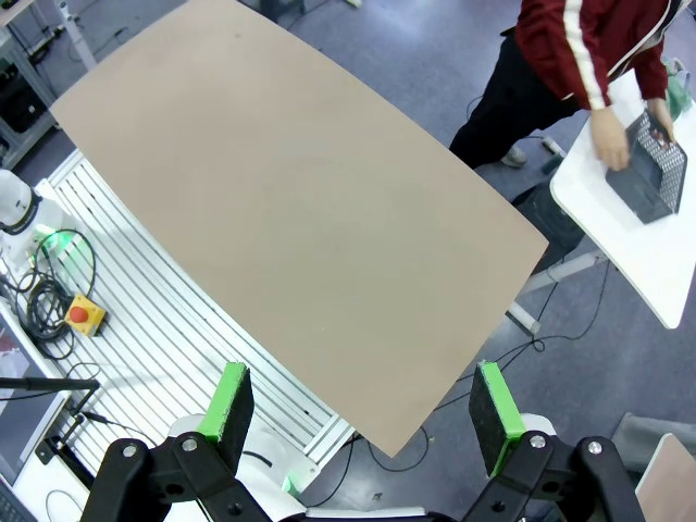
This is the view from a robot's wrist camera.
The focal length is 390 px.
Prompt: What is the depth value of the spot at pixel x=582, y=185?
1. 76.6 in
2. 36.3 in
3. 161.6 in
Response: 2

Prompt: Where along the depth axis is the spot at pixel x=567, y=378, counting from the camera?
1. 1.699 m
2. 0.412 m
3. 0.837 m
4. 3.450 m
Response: 1

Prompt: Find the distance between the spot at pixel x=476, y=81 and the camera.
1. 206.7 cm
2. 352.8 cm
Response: 1

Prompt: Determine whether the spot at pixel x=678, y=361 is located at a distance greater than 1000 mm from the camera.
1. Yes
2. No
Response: 1

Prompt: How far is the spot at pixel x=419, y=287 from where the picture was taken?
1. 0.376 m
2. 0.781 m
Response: 2

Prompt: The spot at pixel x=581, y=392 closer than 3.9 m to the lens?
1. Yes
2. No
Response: 1

